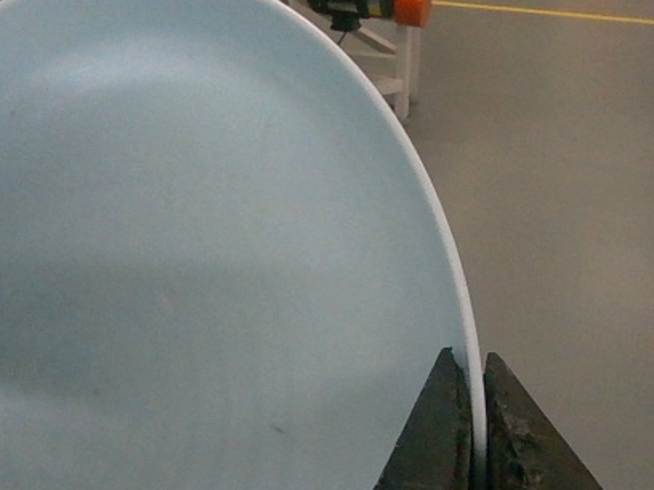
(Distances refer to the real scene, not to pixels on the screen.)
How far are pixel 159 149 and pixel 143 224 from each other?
16 millimetres

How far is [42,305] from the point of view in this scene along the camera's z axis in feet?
0.501

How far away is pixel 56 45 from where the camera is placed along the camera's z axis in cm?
15.1

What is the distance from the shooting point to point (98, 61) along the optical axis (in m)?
0.150

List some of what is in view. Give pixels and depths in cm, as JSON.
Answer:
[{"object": "tray", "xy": [157, 276], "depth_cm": 13.8}]

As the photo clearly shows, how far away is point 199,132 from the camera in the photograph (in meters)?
0.137

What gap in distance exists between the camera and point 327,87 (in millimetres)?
120

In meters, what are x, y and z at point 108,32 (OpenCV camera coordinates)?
(-0.047, -0.046, 0.145)

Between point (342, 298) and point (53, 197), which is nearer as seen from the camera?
point (342, 298)

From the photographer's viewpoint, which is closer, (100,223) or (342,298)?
(342,298)

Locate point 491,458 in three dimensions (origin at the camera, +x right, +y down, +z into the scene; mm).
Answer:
(21, 27, 81)

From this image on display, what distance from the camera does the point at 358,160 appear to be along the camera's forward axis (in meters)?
0.118

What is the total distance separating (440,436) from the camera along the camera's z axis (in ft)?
0.253

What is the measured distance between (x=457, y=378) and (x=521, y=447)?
14 millimetres

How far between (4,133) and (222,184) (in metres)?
0.063

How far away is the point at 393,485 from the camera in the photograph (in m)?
0.071

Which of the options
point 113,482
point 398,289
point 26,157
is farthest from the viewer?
point 26,157
